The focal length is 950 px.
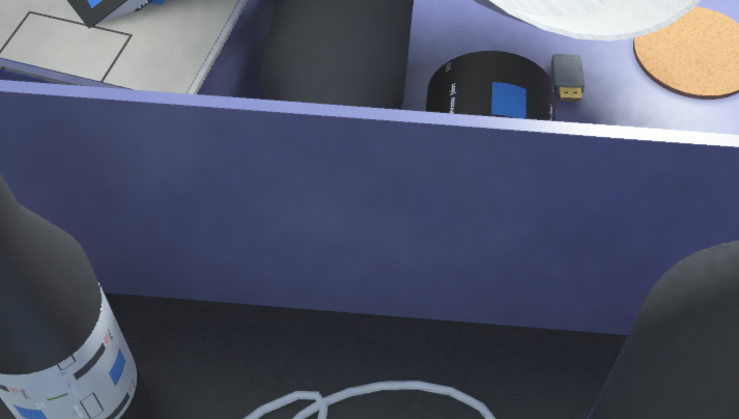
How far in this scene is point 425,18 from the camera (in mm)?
671

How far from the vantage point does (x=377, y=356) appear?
1.719ft

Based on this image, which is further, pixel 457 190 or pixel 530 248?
pixel 530 248

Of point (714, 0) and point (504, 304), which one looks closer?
point (504, 304)

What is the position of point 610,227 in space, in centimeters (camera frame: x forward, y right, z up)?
(44.7, 11.4, -0.9)

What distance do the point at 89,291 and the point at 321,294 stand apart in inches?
6.27

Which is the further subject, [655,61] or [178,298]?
[655,61]

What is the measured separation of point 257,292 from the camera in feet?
1.741

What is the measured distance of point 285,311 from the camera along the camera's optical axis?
1.771 feet

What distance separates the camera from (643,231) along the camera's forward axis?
17.62 inches

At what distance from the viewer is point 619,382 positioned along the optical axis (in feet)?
0.929

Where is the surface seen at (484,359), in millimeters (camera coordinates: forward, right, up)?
(523, 63, -83)

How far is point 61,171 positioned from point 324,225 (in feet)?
0.417

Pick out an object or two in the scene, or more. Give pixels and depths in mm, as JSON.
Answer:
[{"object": "plug", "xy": [568, 77], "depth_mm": 627}, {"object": "coaster", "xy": [700, 55], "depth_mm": 645}, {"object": "bottle", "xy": [340, 32], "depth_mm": 540}]

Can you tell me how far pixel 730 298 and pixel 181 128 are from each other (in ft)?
0.832

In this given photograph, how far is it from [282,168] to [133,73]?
121 mm

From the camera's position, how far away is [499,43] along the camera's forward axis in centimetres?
65.7

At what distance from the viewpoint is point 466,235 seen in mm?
465
